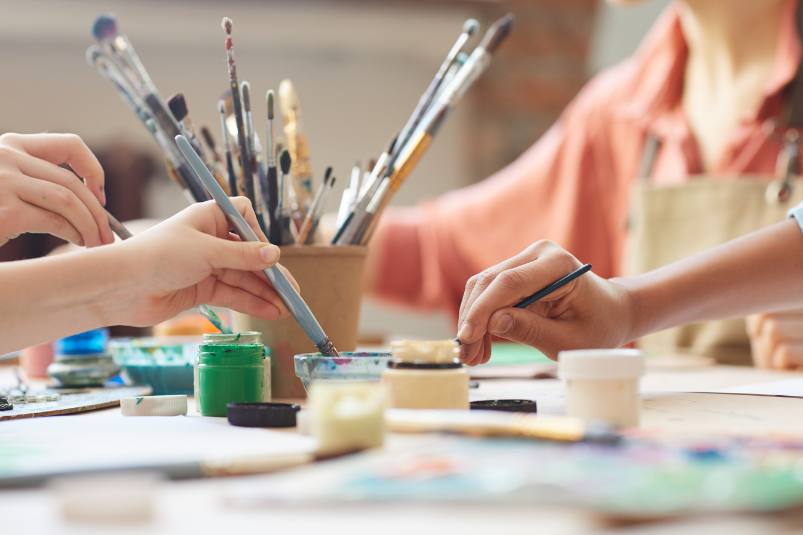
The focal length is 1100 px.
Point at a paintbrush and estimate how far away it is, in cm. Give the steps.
Location: (433, 123)
Edges: (352, 242), (510, 14)
Size in pixels = sqrt((510 - 352)^2 + (242 - 14)^2) = 277 px
Actual size ≈ 20.8 cm
Distance = focal length * actual size / size in pixels = 1100 * 20.8 / 277 = 82.6 cm
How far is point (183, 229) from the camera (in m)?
0.657
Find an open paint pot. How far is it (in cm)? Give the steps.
Location: (340, 366)
Edges: (296, 369), (387, 363)
Size in pixels = sqrt((387 - 296)^2 + (369 - 363)^2) = 91 px
Actual size ≈ 5.7 cm
Distance = focal length * actual size / size in pixels = 1100 * 5.7 / 91 = 68.9 cm
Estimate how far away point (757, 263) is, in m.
0.846
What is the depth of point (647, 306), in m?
0.823
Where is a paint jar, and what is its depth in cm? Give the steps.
Location: (602, 384)
Edges: (558, 362), (641, 403)
Size in pixels = sqrt((641 - 558)^2 + (403 - 362)^2) = 93 px
Actual size ≈ 5.1 cm
Distance = focal length * actual size / size in pixels = 1100 * 5.1 / 93 = 60.3 cm
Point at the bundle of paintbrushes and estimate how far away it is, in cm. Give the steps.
Location: (292, 162)
Edges: (90, 62), (427, 146)
Size in pixels = sqrt((427 - 90)^2 + (146 - 62)^2) = 347 px
Actual size ≈ 25.6 cm
Distance = focal length * actual size / size in pixels = 1100 * 25.6 / 347 = 81.2 cm
